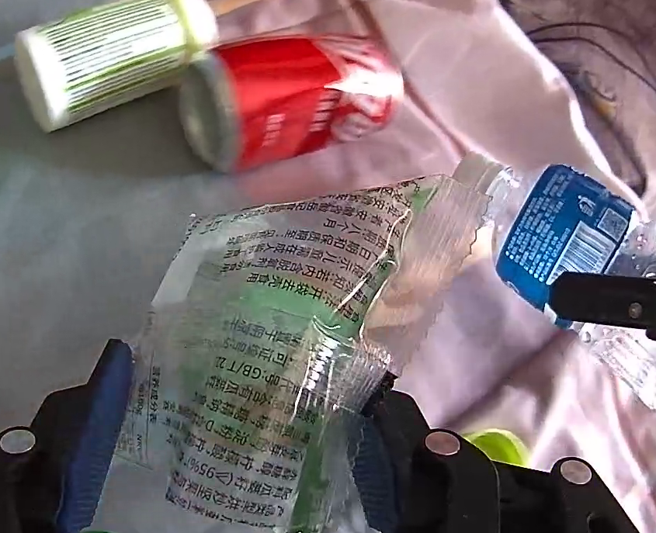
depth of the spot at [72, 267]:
17.0 cm
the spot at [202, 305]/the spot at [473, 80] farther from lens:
the spot at [473, 80]
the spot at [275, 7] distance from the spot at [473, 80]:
14.2 cm
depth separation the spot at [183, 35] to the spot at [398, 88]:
3.1 cm
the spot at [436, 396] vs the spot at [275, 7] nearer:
the spot at [436, 396]
